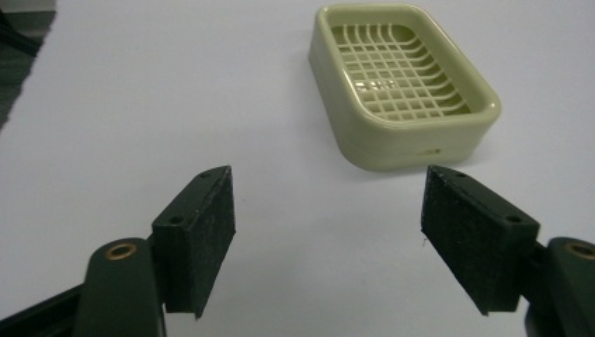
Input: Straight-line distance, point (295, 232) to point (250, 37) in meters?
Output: Around 0.168m, point to point.
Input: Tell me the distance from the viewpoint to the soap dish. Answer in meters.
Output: Depth: 0.199m.
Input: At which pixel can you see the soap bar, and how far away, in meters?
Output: I don't see the soap bar anywhere in the frame.
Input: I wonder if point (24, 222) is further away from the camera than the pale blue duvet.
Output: I can't see the pale blue duvet here.
